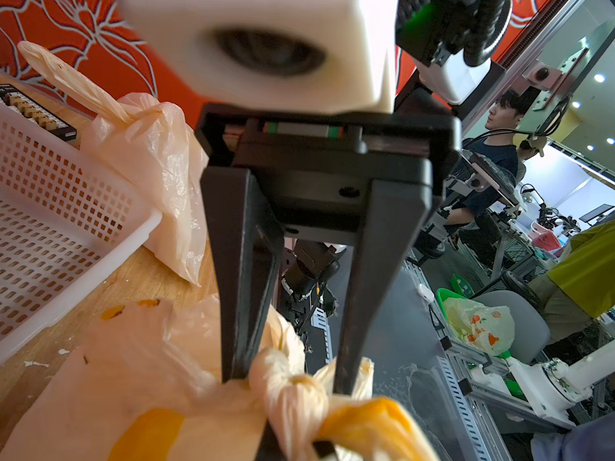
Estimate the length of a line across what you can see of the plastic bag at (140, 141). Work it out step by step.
Physical span ≈ 12.5 cm
Endpoints: (106, 164), (183, 113)
Apparent span = sqrt((183 - 106)^2 + (164 - 113)^2) = 92 px
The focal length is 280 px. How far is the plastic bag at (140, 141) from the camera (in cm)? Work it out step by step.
Depth = focal length * physical span / apparent span = 280 * 12.5 / 92 = 38.0 cm
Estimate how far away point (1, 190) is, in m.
0.397
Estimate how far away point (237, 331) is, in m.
0.115
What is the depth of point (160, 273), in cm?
45.1
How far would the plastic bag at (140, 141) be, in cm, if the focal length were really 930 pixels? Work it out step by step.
Depth = focal length * physical span / apparent span = 930 * 12.5 / 92 = 126.4 cm
